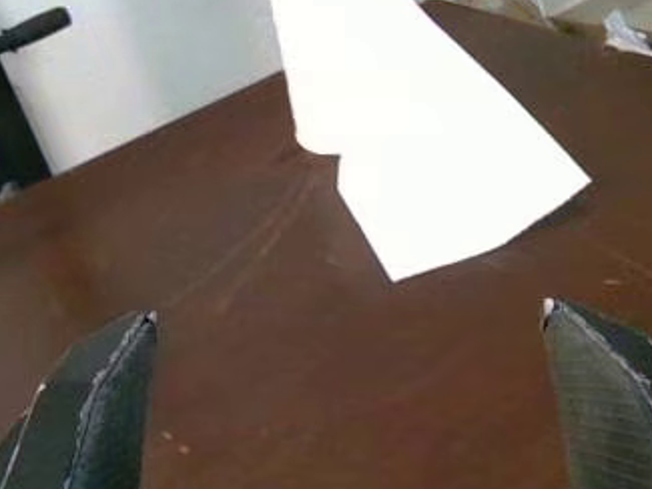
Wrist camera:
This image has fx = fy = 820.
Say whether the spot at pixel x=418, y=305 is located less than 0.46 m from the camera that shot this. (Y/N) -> Y
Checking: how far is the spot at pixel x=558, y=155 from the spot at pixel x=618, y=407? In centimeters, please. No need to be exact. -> About 27 cm.
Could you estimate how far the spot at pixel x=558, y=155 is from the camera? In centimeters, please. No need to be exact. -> Maybe 35 cm.
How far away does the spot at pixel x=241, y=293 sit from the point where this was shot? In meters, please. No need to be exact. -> Looks like 0.36 m.
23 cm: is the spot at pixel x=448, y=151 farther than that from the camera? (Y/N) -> Y
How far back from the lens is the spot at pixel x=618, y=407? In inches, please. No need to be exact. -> Estimated at 4 in.
